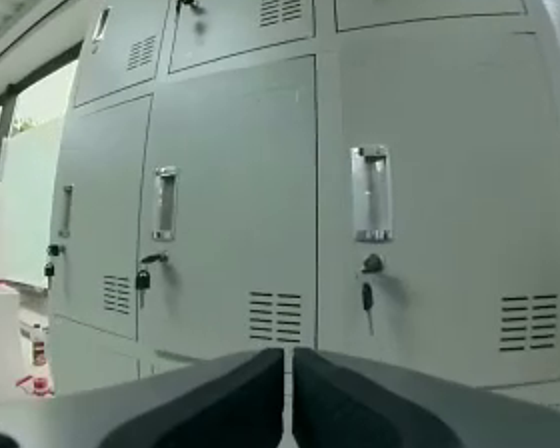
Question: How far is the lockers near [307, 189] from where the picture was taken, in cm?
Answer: 36.7 cm

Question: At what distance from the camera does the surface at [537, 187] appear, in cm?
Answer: 26.9 cm

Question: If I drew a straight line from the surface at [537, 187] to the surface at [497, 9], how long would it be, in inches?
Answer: 9.5 in

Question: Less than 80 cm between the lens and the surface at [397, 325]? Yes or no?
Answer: yes

